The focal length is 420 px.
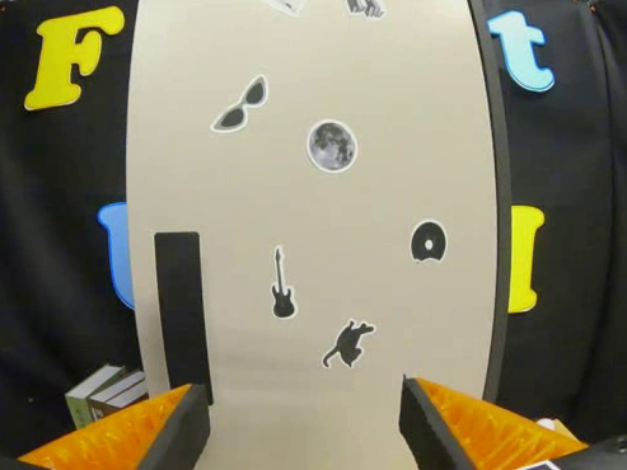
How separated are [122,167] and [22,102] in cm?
37.2

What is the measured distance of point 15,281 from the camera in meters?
0.843

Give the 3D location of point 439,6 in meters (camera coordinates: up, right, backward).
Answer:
(0.278, 0.138, -0.369)

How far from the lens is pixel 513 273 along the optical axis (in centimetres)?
96.4

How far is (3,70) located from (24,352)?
0.864m

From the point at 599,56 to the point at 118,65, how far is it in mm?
1329

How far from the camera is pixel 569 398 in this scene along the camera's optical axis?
39.51 inches

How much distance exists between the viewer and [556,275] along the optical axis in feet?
3.172

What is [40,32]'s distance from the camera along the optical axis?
0.797 metres

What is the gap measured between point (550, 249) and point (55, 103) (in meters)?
1.310

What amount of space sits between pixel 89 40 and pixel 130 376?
34.72 inches

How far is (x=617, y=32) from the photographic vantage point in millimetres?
837

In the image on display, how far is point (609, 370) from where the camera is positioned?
929 millimetres

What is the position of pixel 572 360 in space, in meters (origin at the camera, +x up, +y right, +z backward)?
(-0.427, 0.751, -0.992)

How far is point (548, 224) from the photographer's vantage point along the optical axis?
0.953m

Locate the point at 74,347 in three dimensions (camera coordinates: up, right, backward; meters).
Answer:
(-0.327, -0.582, -0.872)

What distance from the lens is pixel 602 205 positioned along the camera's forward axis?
95.0 centimetres

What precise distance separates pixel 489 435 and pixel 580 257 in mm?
1093
